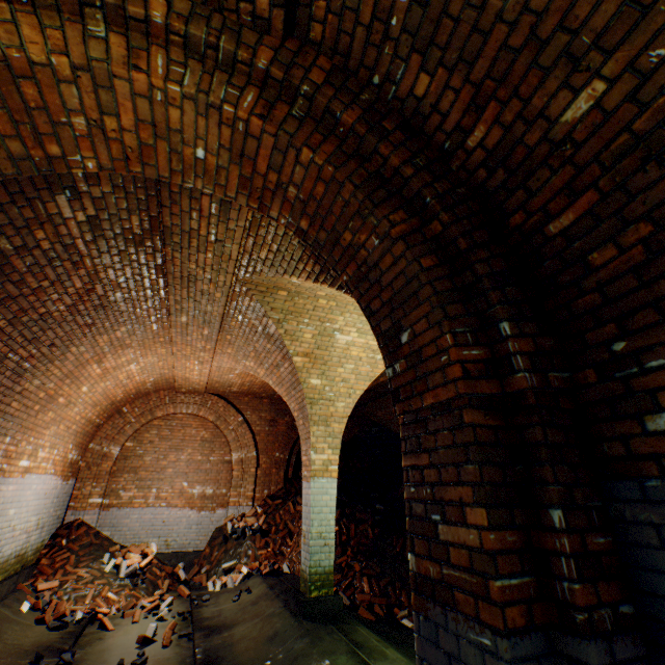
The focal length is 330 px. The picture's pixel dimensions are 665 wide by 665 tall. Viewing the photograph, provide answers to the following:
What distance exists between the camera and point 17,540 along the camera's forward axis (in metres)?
5.91

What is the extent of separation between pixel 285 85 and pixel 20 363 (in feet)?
16.1

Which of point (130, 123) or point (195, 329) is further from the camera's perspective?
point (195, 329)

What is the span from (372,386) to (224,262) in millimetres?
6013

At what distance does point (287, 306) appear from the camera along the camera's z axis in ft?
16.8

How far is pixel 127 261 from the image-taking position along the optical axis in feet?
13.6

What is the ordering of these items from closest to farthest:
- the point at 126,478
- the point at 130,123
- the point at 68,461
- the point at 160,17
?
1. the point at 160,17
2. the point at 130,123
3. the point at 68,461
4. the point at 126,478

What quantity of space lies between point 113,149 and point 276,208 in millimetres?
1067

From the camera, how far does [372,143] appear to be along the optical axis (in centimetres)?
211

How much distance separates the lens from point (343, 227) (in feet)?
7.59

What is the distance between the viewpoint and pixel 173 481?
956 centimetres

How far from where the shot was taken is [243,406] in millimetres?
10781

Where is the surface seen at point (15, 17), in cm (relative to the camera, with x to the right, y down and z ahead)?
(-151, -150, 158)

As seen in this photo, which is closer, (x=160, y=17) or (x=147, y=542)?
(x=160, y=17)

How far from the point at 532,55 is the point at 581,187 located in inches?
27.5

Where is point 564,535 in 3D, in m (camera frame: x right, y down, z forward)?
(1.04, 0.91, 1.49)

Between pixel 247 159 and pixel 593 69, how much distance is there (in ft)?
6.19

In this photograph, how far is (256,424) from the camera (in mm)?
10711

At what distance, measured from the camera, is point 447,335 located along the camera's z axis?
1896 millimetres

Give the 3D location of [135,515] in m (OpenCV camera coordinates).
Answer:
(-5.30, 4.93, 8.95)

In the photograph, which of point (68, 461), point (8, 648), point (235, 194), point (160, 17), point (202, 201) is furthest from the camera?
point (68, 461)

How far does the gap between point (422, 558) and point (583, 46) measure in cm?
268
